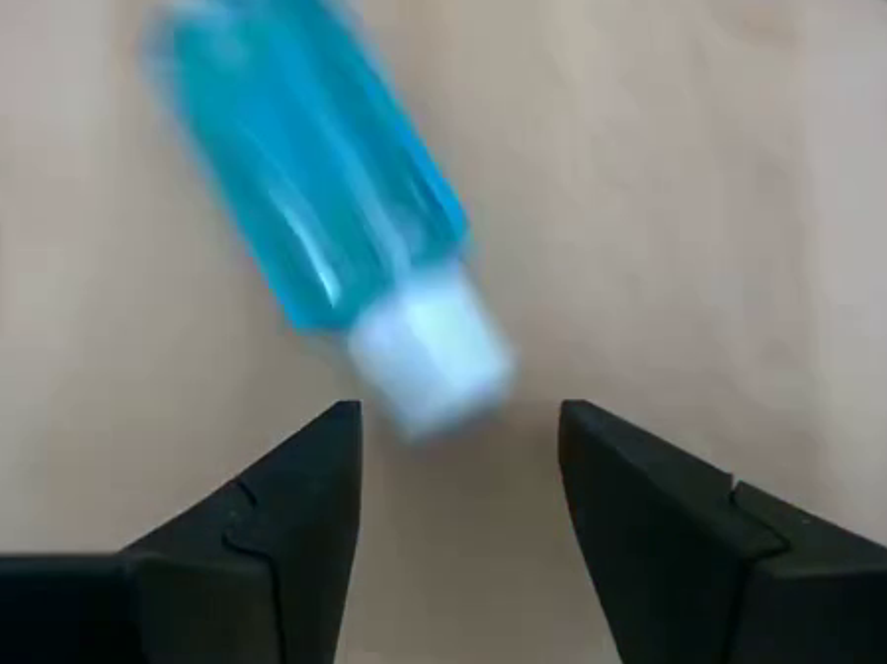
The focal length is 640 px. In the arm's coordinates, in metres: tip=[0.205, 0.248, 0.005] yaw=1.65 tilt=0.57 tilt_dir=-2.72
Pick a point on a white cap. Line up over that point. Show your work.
White cap: at (435, 352)
Going straight down, the gripper lands at: (466, 425)
Error right in the image ≈ -0.002 m
Error up in the image ≈ 0.011 m
Image right, in the arm's axes = (cos(yaw), sin(yaw)) = (cos(1.65), sin(1.65)) = (-0.079, 0.997)
Image up, in the arm's axes = (-sin(yaw), cos(yaw)) = (-0.997, -0.079)
Move = error right · image right + error up · image up = -0.002 · (-0.079, 0.997) + 0.011 · (-0.997, -0.079) = (-0.011, -0.003) m
Target = tip + move = (0.205, 0.248) + (-0.011, -0.003) = (0.194, 0.245) m
Distance to move = √((-0.011)² + (-0.003)²) = 0.011 m
Already lined up (within 0.02 m)? 0.011 < 0.02, so yes
